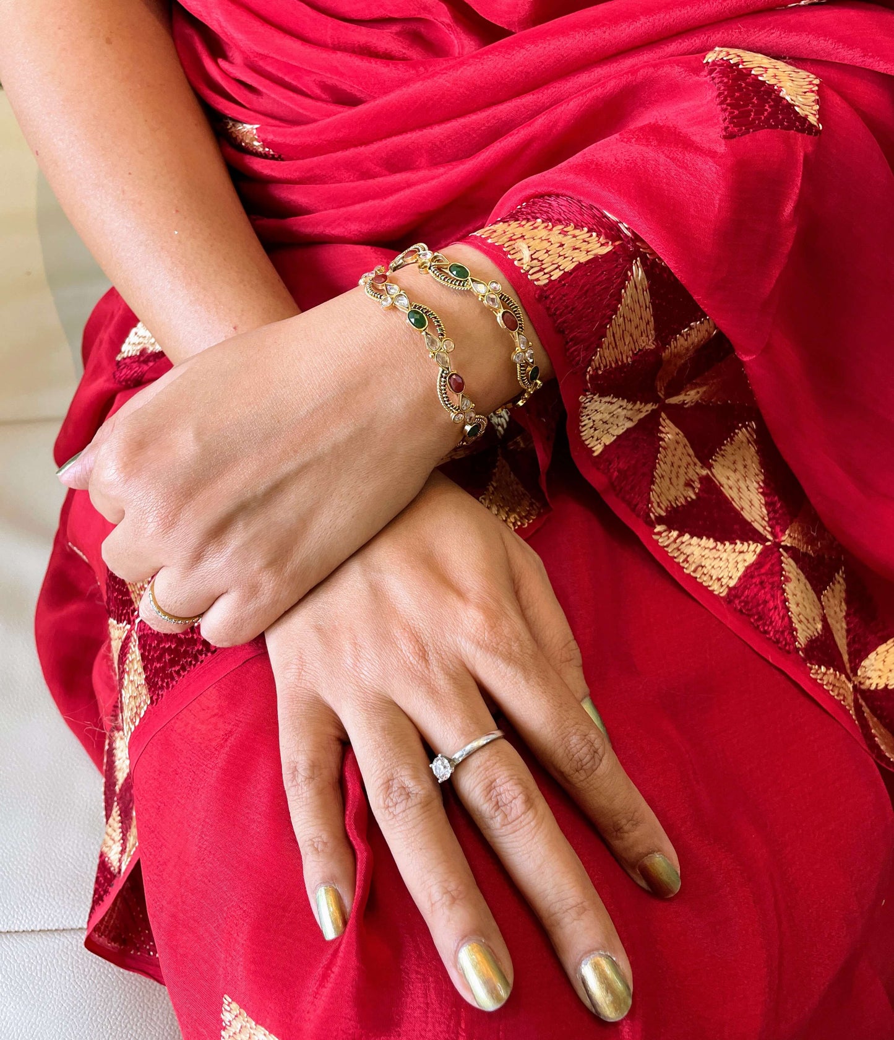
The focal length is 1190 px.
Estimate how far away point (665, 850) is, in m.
0.33
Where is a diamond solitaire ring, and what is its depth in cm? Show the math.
Pixel: (455, 760)
Edge pixels: (434, 773), (500, 729)
Span in the image = √((500 − 434)² + (773 − 729)²) = 79 px
Actual span ≈ 2.2 cm
Depth = focal length × actual span ÷ span in the image = 1190 × 2.2 ÷ 79 = 33.1 cm
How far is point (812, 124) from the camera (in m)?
0.36
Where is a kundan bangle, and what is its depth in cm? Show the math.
Pixel: (435, 350)
Edge pixels: (378, 266), (481, 435)
Span in the image = √((481 − 378)² + (435 − 266)²) = 198 px
Actual span ≈ 5.8 cm
Depth = focal length × actual span ÷ span in the image = 1190 × 5.8 ÷ 198 = 34.9 cm
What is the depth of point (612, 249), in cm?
35.4
